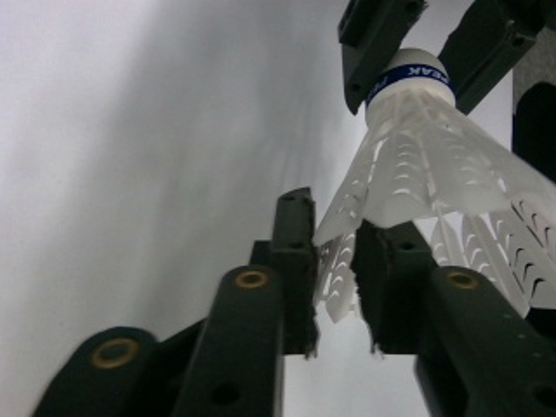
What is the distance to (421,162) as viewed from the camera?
0.08 meters

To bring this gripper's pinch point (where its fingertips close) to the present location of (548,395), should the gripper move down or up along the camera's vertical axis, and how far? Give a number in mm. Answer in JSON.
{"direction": "down", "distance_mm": 16}

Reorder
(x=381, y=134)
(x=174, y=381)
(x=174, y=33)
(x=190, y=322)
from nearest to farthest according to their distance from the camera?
(x=174, y=381), (x=381, y=134), (x=190, y=322), (x=174, y=33)

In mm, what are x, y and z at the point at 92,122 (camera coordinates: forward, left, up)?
(174, 83, 39)

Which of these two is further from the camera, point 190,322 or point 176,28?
point 176,28

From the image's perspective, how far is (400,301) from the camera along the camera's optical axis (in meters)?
0.08

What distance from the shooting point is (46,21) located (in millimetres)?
182

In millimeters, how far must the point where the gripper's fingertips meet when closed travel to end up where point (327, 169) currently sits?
79

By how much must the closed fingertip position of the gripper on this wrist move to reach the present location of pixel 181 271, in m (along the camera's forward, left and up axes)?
(0.051, 0.057, -0.020)

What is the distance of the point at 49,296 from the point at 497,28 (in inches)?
7.09

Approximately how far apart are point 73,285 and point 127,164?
55mm

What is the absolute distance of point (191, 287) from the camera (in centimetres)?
16.3

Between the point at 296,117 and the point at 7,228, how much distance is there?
13.4 cm

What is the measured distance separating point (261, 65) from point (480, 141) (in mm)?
137

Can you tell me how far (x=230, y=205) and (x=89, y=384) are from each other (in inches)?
4.92

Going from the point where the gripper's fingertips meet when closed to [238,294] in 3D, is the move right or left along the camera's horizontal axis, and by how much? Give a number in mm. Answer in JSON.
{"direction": "left", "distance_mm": 23}

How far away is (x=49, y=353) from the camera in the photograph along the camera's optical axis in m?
0.15

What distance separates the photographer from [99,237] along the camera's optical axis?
16.2cm

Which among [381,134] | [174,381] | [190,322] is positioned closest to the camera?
[174,381]

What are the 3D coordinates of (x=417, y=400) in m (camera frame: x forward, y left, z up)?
(0.167, -0.064, -0.087)

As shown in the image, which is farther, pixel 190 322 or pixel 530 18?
pixel 190 322

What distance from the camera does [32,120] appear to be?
170mm

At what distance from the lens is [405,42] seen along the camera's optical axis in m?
0.21

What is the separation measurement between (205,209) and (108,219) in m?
0.04

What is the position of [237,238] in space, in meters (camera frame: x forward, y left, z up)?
(0.171, 0.018, -0.014)

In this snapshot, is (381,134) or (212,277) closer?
(381,134)

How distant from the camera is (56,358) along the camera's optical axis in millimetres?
149
